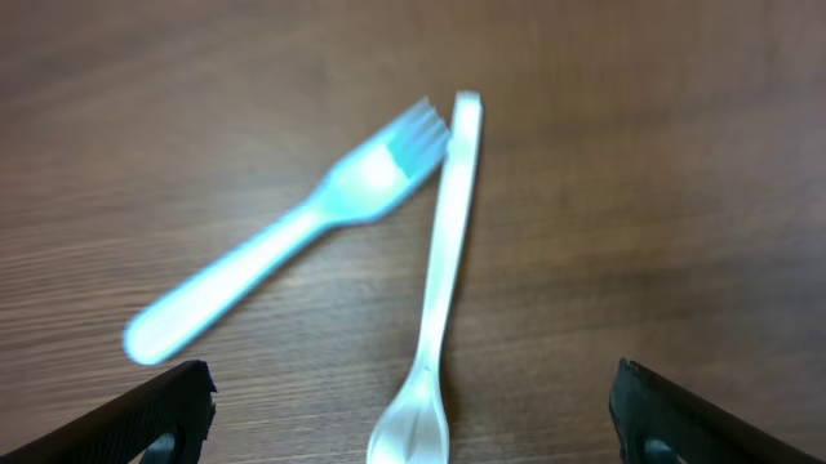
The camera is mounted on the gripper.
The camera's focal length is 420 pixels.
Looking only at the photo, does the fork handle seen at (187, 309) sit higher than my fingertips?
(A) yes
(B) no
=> (A)
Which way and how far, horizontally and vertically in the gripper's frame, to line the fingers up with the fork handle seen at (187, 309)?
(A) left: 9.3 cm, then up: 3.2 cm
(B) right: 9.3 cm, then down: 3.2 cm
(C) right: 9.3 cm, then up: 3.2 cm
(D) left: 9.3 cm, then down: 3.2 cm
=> (D)
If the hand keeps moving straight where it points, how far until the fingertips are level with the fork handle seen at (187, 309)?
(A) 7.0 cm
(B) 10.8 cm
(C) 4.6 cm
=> (A)
